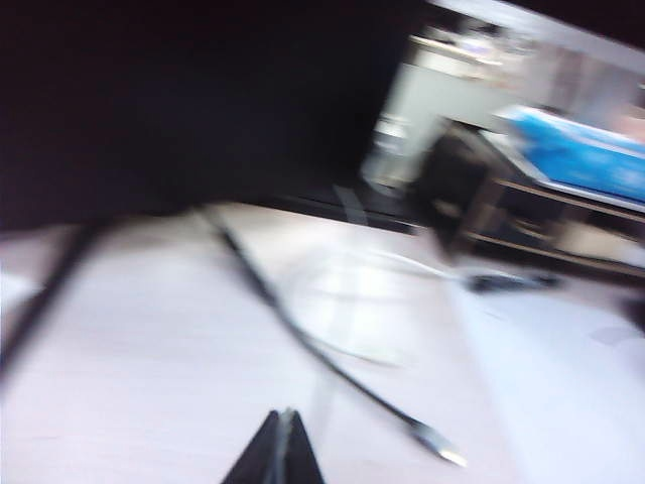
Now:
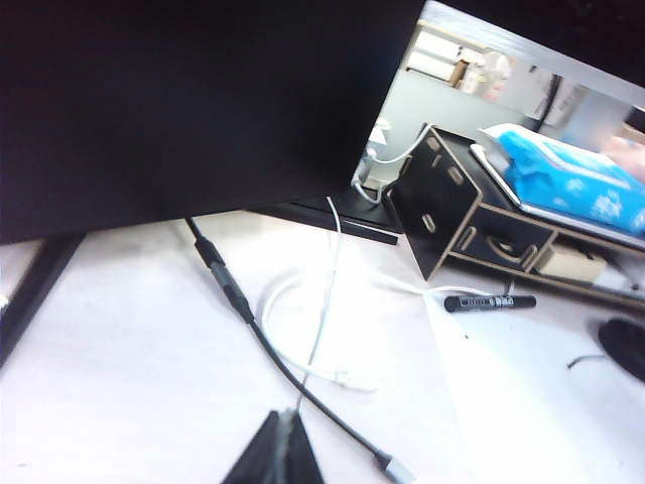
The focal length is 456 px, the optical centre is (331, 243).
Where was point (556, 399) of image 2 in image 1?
[596, 375]
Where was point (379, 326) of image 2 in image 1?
[404, 308]
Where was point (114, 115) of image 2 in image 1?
[132, 95]
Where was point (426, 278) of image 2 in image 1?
[451, 264]
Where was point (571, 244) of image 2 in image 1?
[595, 222]
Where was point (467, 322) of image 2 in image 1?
[496, 303]
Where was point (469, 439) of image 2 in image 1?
[506, 412]
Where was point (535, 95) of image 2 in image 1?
[546, 81]
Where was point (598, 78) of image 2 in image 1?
[607, 49]
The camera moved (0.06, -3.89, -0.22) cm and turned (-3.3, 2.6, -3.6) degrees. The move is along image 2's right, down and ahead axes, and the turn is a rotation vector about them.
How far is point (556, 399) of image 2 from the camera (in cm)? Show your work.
Match in image 1: (596, 375)
Lens distortion: small
Corrected for the turn = (596, 375) rotated by (3.3, -2.6, 3.6) degrees = (558, 359)
Parallax in y = 359 - 399 = -40 px
Pixels from centre = 359 - 243 = 116 px
Depth = (focal length · move down - pixels from centre · move ahead) / parallax = (456 · (-3.89) - 116 · (-0.22)) / (-40) = (-1773.84 - (-25.52)) / (-40) = -1748.32 / (-40) = 43.7 cm
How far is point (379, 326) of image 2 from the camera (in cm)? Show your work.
Match in image 1: (404, 308)
Lens distortion: small
Corrected for the turn = (404, 308) rotated by (3.3, -2.6, 3.6) degrees = (379, 285)
Parallax in y = 285 - 326 = -41 px
Pixels from centre = 285 - 243 = 42 px
Depth = (focal length · move down - pixels from centre · move ahead) / parallax = (456 · (-3.89) - 42 · (-0.22)) / (-41) = (-1773.84 - (-9.24)) / (-41) = -1764.6 / (-41) = 43.0 cm
